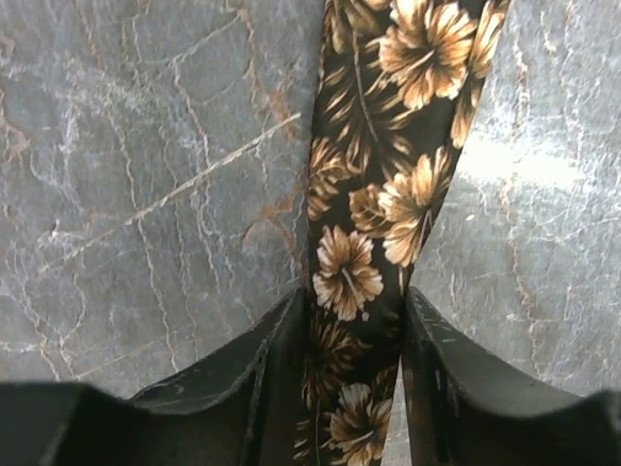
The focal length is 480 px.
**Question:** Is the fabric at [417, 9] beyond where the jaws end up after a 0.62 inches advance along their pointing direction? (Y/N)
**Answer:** Y

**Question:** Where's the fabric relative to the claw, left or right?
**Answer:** Right

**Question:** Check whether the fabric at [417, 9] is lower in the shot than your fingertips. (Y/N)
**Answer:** N

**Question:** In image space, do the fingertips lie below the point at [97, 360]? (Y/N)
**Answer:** N

